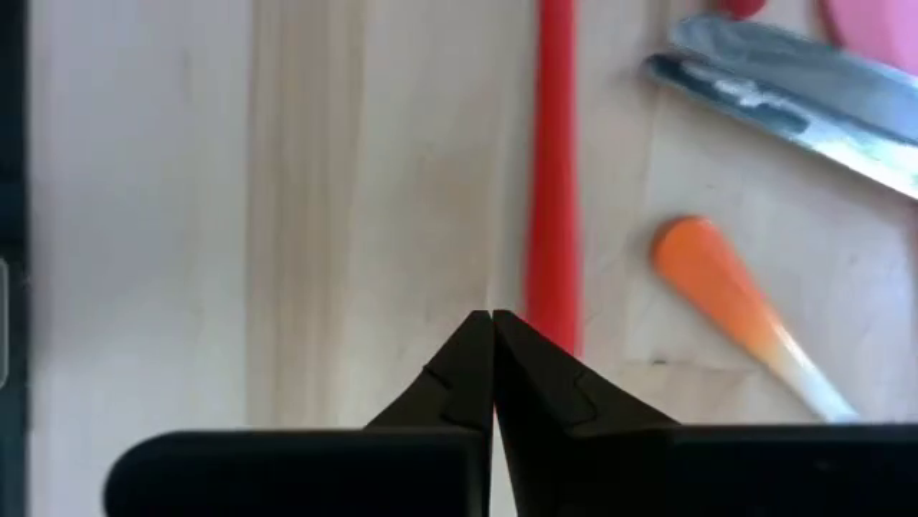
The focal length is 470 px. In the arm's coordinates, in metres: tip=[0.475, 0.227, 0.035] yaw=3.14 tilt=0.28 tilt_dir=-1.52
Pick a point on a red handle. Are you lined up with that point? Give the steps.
Red handle: at (552, 171)
Going straight down, the gripper lands at: (491, 307)
Offset right in the image ≈ 0.019 m
Offset up in the image ≈ 0.042 m
Image right, in the arm's axes = (cos(yaw), sin(yaw)) = (cos(3.14), sin(3.14)) = (-1.000, 0.002)
Image up, in the arm's axes = (-sin(yaw), cos(yaw)) = (-0.002, -1.000)
Move = offset right × image right + offset up × image up = 0.019 × (-1.000, 0.002) + 0.042 × (-0.002, -1.000) = (-0.019, -0.042) m
New position = tip + move = (0.475, 0.227) + (-0.019, -0.042) = (0.456, 0.185) m
Length of the move = √((-0.019)² + (-0.042)²) = 0.046 m
Lined up (within 0.02 m)? 0.046 ≥ 0.02, so no
